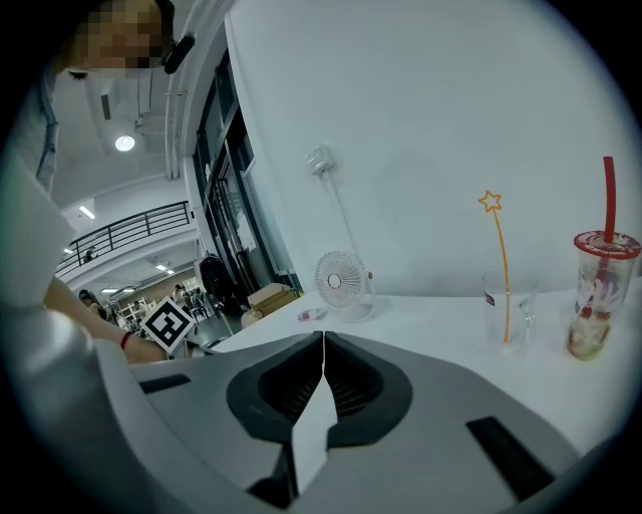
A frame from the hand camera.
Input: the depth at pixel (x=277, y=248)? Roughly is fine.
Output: 1.6m
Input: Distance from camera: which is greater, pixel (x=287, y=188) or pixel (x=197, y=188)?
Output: Pixel (x=197, y=188)
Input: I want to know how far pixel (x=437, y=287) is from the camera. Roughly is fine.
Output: 0.4m
